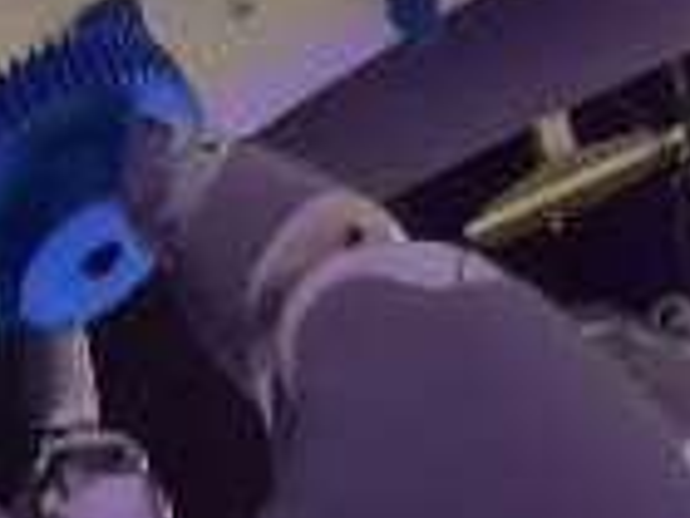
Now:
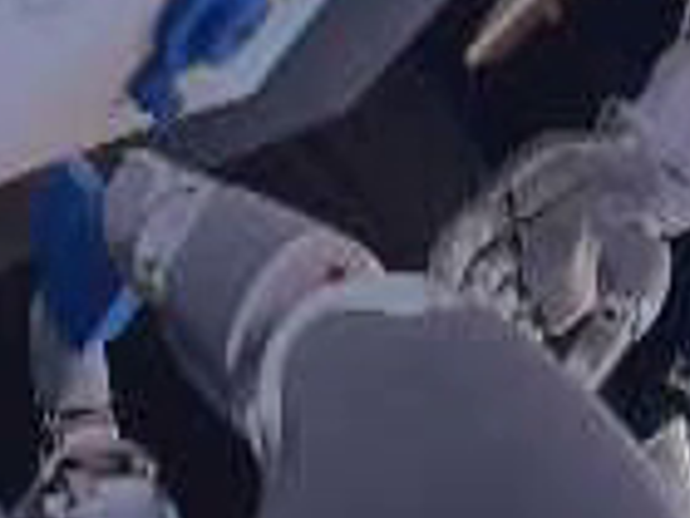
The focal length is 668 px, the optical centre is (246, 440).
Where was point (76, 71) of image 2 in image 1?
out of view
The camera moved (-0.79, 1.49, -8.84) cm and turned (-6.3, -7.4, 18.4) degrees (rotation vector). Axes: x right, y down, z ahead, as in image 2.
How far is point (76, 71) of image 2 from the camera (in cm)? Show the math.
In image 1: out of view, so can't triangulate
Depth ≈ 23.3 cm
